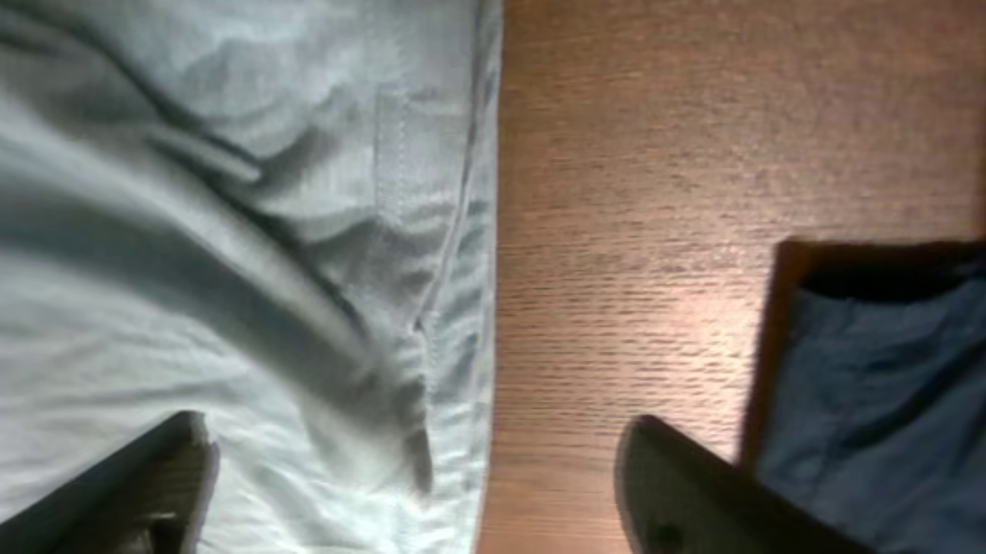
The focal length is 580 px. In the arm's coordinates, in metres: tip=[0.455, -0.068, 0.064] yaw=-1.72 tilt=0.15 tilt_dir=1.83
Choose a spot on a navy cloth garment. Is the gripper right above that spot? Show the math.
Navy cloth garment: pixel (876, 440)
Spot straight below the gripper: (449, 239)
Offset right in the picture ≈ 0.117 m
Offset up in the picture ≈ -0.048 m
Picture right, in the arm's axes = (cos(yaw), sin(yaw)) = (cos(-1.72), sin(-1.72)) = (-0.149, -0.989)
Picture up, in the arm's axes = (-sin(yaw), cos(yaw)) = (0.989, -0.149)
Move = offset right × picture right + offset up × picture up = 0.117 × (-0.149, -0.989) + (-0.048) × (0.989, -0.149) = (-0.065, -0.109) m
Target = tip + move = (0.455, -0.068) + (-0.065, -0.109) = (0.390, -0.177) m
Length of the move = √((-0.065)² + (-0.109)²) = 0.127 m
Lined up (within 0.02 m)? 0.127 ≥ 0.02, so no
